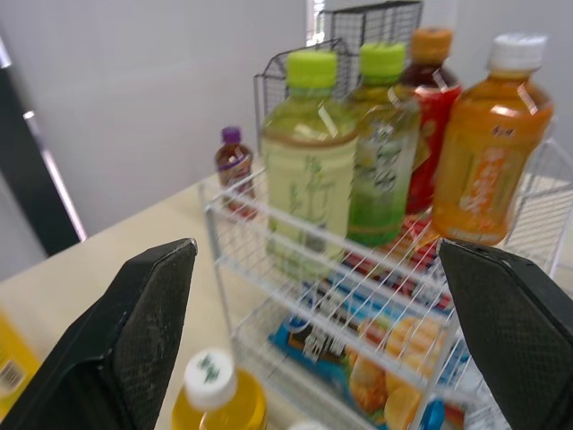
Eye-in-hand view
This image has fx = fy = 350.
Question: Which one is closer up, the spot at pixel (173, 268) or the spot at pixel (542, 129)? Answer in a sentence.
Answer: The spot at pixel (173, 268) and the spot at pixel (542, 129) differ in depth, and the closer of them is the spot at pixel (173, 268).

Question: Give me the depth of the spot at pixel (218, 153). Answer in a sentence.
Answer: From the viewpoint of this photo, the spot at pixel (218, 153) is 53.3 cm away.

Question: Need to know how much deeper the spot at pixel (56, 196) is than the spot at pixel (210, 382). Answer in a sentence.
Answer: The depth offset of the spot at pixel (56, 196) relative to the spot at pixel (210, 382) is 46.3 cm.

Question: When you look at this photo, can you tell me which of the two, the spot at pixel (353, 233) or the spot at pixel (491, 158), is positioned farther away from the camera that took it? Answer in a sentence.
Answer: Between the spot at pixel (353, 233) and the spot at pixel (491, 158), the greater distance from the camera belongs to the spot at pixel (353, 233).

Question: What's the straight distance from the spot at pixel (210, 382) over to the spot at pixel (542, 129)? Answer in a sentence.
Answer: In the real scene, the spot at pixel (210, 382) and the spot at pixel (542, 129) are separated by 25.9 cm, point to point.

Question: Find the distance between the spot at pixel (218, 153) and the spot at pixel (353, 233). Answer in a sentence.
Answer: The spot at pixel (218, 153) and the spot at pixel (353, 233) are 31.0 cm apart.

